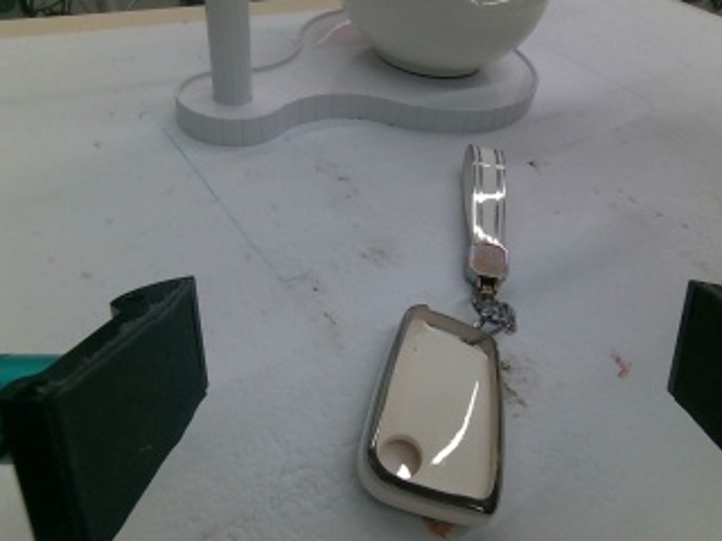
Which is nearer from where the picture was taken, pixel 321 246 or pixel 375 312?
pixel 375 312

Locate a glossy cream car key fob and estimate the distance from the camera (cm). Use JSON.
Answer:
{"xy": [434, 424], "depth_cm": 14.8}

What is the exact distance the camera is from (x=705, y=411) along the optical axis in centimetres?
7.2

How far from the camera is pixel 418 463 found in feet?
0.45

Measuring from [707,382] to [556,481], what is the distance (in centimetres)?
9.5

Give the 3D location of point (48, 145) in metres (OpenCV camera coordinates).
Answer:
(-0.150, -0.060, 0.243)

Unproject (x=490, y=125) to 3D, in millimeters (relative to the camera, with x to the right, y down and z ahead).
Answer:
(81, -91, 301)

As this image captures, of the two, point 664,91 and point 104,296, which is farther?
point 664,91

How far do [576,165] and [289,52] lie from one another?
19.4cm

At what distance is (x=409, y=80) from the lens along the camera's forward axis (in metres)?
0.31

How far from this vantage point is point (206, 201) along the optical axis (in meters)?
0.23

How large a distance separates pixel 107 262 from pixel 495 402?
0.15 metres

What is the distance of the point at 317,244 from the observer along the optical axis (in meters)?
0.22

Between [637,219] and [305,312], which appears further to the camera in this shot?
[637,219]

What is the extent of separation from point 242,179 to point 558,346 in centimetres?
16.3

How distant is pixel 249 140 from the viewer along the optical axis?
0.26 meters

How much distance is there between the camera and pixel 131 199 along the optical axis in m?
0.22

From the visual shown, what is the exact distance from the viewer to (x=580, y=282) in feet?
0.71
